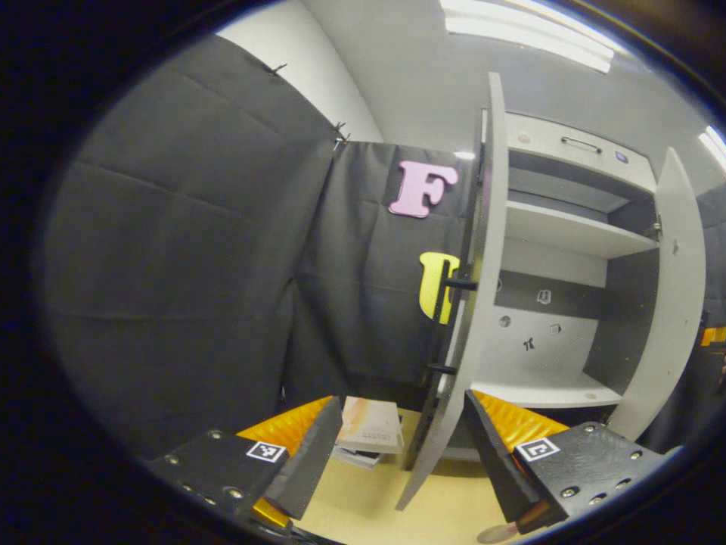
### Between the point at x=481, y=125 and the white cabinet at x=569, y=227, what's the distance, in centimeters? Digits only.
34.8

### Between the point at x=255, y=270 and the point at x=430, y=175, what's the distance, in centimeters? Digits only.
89.3

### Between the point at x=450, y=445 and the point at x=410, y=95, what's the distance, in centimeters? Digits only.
266.6

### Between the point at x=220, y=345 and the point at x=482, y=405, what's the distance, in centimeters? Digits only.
82.4

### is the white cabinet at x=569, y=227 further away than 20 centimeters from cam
yes

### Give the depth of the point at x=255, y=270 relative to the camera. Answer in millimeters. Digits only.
822

